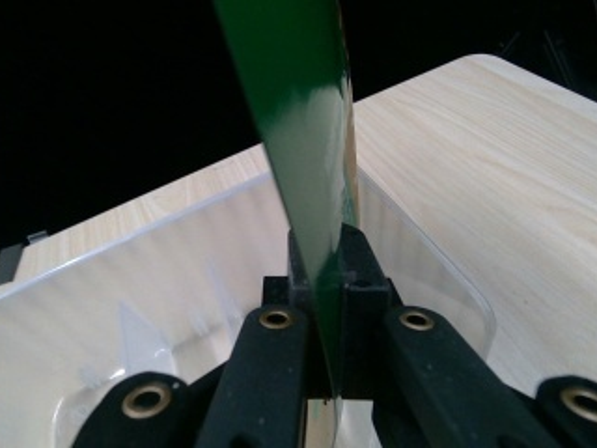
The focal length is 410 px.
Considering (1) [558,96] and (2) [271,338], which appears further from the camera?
(1) [558,96]

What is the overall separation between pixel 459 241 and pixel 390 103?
18.1 cm

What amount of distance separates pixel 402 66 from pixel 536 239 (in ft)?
2.94

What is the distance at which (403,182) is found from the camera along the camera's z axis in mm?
329

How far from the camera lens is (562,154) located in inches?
12.47

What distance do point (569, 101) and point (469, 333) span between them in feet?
0.95

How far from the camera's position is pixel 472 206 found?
0.982ft

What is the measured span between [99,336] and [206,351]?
6.5 centimetres

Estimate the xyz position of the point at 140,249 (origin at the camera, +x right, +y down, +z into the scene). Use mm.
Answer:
(-84, 13, 214)

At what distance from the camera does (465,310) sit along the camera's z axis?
163 mm

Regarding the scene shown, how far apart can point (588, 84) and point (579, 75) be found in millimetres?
35

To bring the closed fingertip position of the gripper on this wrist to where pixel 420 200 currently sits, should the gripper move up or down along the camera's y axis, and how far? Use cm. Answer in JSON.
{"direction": "up", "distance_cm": 2.4}

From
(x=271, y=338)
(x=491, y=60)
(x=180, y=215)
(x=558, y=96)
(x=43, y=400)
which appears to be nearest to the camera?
(x=271, y=338)

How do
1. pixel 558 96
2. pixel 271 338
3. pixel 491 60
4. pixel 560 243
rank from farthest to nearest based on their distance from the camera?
pixel 491 60 → pixel 558 96 → pixel 560 243 → pixel 271 338

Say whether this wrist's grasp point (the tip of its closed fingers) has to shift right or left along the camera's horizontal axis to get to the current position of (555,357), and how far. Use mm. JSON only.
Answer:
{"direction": "right", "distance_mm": 132}

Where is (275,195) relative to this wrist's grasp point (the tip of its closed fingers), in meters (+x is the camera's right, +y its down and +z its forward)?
(-0.017, -0.023, 0.115)

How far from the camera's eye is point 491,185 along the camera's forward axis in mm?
309

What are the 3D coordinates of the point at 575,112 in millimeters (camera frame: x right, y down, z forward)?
(230, -92, 345)

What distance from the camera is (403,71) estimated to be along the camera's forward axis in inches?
42.06

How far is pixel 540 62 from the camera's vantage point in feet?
3.82

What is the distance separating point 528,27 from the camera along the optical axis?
1.13 m

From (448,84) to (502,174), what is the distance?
5.41 inches

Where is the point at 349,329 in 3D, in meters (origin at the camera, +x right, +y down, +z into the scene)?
(0.010, 0.020, 0.078)

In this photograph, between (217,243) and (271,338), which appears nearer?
(271,338)

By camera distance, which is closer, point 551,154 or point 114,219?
point 551,154

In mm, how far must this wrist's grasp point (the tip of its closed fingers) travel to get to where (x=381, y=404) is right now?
47

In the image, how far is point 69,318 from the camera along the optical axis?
8.67 inches
